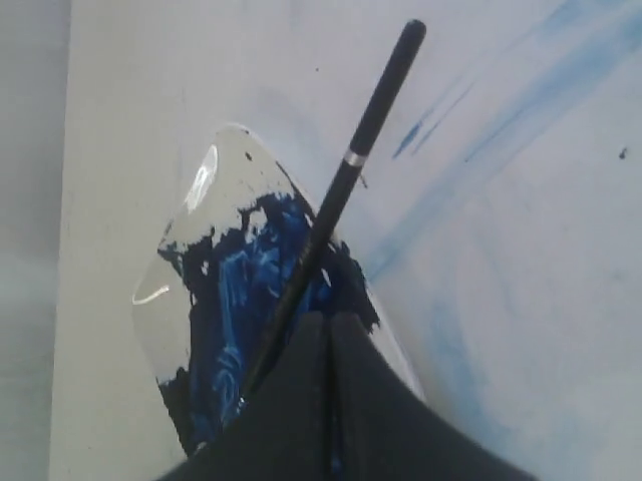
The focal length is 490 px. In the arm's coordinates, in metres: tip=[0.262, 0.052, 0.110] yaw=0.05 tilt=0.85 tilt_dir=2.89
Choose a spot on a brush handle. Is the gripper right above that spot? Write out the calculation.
Brush handle: pixel (413, 34)
Going straight down, the gripper lands at: (522, 285)
Gap right in the image ≈ -0.058 m
Gap up in the image ≈ 0.103 m
Image right, in the arm's axes = (cos(yaw), sin(yaw)) = (cos(0.05), sin(0.05)) = (0.999, 0.050)
Image up, in the arm's axes = (-sin(yaw), cos(yaw)) = (-0.050, 0.999)
Move = gap right × image right + gap up × image up = -0.058 × (0.999, 0.050) + 0.103 × (-0.050, 0.999) = (-0.063, 0.100) m
Target = tip + move = (0.262, 0.052) + (-0.063, 0.100) = (0.199, 0.152) m
Length of the move = √((-0.063)² + 0.100²) = 0.118 m
Lined up (within 0.02 m)? 0.118 ≥ 0.02, so no
